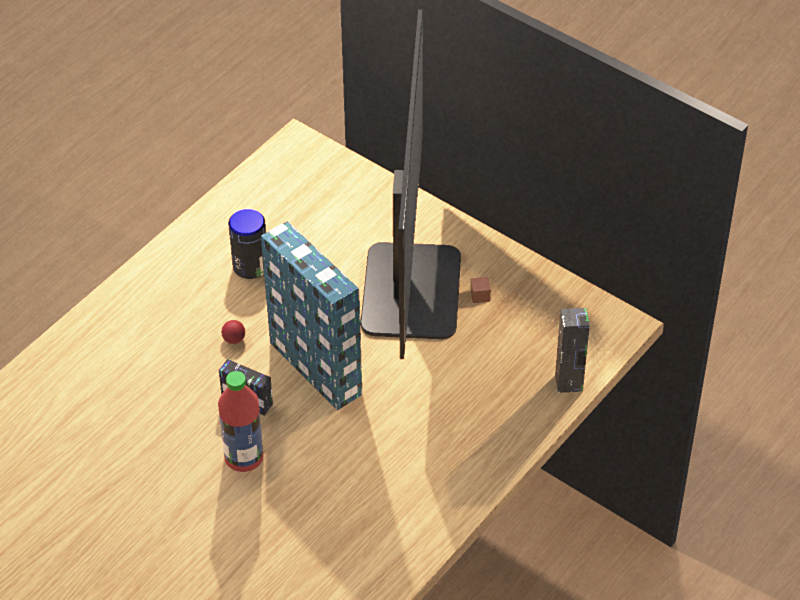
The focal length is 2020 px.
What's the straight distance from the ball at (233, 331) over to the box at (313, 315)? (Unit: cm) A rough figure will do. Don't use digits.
twenty-four centimetres

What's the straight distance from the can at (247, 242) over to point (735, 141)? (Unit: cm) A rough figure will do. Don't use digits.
eighty-seven centimetres

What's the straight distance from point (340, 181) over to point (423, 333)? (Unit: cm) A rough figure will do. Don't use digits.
forty-one centimetres

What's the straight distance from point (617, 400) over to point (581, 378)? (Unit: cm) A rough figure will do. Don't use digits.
sixty-eight centimetres

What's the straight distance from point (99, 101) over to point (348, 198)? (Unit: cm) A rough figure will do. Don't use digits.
one hundred sixty-five centimetres

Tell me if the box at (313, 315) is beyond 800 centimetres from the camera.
no

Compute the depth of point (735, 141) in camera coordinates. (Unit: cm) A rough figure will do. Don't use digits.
three hundred forty-one centimetres

